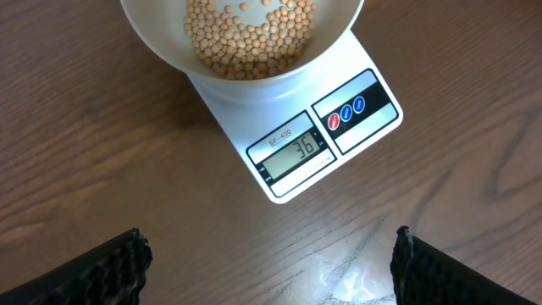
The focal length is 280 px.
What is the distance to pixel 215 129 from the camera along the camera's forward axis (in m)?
0.27

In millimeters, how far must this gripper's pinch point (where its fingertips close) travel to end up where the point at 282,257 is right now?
182

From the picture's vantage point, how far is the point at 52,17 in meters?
0.28

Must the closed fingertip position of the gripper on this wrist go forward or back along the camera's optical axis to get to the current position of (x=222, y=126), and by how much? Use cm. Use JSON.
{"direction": "forward", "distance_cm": 15.4}

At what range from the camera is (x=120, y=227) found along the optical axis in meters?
0.27

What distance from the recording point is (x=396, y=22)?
28.1cm

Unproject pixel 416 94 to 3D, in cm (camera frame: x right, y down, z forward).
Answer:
(14.5, -5.9, 27.6)

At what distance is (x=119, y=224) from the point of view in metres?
0.27

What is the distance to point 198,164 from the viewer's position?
27.0 centimetres

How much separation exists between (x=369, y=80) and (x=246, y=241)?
0.632 feet

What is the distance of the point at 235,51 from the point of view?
0.23m

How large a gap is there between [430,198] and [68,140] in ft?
1.19

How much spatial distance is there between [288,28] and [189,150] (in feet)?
0.48

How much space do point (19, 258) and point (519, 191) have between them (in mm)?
493

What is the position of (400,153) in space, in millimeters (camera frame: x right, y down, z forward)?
(126, 1, 272)

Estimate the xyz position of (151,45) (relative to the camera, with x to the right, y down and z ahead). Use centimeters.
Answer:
(-7.7, -6.8, 17.2)

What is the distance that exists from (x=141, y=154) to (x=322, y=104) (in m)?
0.18

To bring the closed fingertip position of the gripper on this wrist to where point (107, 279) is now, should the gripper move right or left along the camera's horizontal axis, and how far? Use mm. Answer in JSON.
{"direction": "left", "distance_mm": 47}

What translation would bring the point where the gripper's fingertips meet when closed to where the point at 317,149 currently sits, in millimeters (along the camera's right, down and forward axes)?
(42, -37, 159)

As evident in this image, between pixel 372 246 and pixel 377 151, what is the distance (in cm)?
9.3

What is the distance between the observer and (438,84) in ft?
0.91

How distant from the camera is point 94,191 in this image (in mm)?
267
